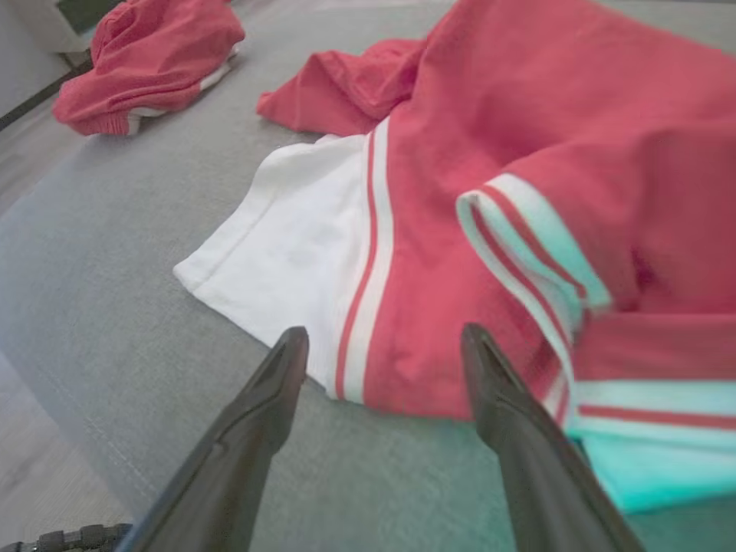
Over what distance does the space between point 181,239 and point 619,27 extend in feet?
0.80

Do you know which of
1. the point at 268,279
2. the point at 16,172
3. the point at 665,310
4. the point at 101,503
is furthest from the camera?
the point at 16,172

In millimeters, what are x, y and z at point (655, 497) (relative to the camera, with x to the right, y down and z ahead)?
(79, 61, 95)

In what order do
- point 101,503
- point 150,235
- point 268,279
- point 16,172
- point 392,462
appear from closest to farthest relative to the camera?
point 392,462
point 268,279
point 150,235
point 101,503
point 16,172

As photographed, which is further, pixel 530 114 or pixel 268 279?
pixel 268 279

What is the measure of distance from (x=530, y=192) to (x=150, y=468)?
196 mm

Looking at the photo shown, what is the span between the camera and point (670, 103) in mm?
124

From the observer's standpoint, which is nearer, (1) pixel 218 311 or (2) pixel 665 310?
(2) pixel 665 310

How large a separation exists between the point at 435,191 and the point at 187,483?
14.1cm

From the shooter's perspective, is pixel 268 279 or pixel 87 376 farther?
pixel 87 376

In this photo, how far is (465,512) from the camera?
0.12 meters

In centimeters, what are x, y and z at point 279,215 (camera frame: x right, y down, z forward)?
(-5.0, -3.4, 21.9)

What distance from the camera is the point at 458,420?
13.1cm

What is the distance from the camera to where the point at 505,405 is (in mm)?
76

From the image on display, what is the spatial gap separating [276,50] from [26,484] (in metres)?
0.75

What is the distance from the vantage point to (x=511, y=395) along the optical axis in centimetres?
7.7

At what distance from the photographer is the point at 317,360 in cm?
15.6

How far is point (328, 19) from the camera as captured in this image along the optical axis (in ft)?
1.38

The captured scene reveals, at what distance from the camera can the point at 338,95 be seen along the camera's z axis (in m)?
0.23

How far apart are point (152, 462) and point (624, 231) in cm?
21.0

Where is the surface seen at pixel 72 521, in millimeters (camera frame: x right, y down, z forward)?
(-437, 362, 521)

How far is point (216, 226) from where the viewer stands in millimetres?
234

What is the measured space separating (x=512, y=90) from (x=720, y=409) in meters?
0.13
